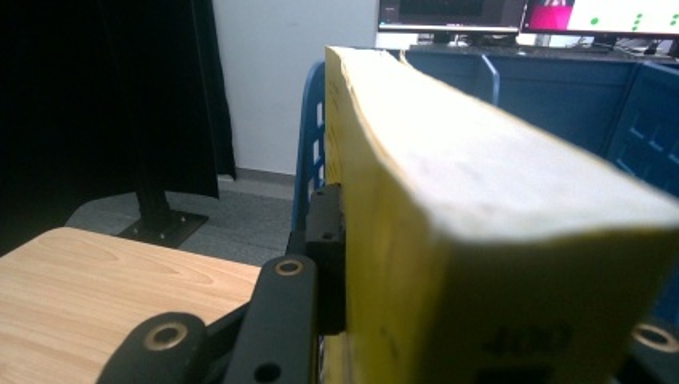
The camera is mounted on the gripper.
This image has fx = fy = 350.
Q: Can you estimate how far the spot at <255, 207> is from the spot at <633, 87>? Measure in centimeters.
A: Best guess: 175.0 cm.
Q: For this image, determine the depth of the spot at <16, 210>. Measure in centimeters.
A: It's 115.2 cm away.
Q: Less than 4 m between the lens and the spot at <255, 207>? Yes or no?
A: Yes
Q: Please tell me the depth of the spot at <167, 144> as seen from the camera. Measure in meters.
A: 1.412 m from the camera.
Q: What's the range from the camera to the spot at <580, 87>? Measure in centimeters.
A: Its depth is about 20.3 cm.
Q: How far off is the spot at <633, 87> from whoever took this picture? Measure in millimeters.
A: The spot at <633, 87> sits about 193 mm away.
